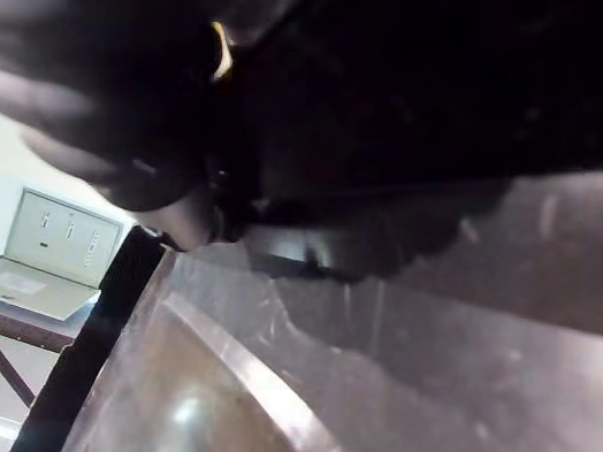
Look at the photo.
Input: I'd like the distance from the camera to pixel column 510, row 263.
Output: It's about 0.066 m away.
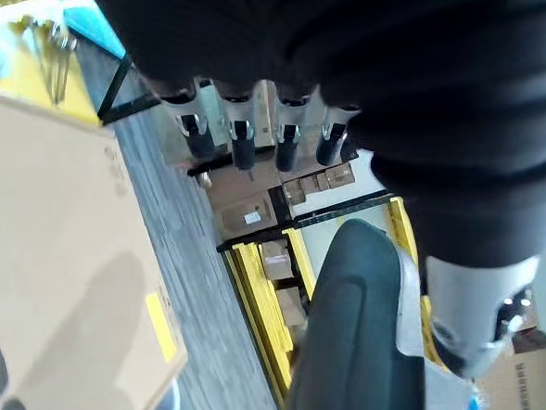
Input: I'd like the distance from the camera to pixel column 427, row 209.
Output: It's about 0.070 m away.
